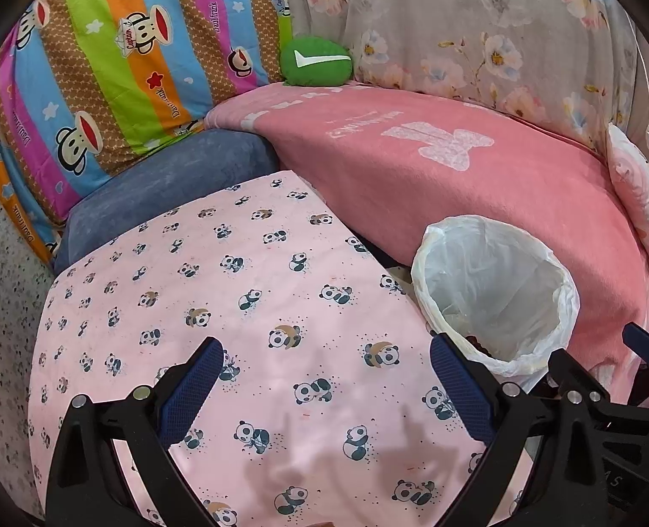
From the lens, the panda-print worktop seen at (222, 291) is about 315 millimetres away.
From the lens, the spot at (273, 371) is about 241 millimetres away.
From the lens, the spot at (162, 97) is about 685 millimetres away.
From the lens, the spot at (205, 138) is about 823 millimetres away.
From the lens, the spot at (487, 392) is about 65 millimetres away.
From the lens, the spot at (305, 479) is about 166 millimetres away.
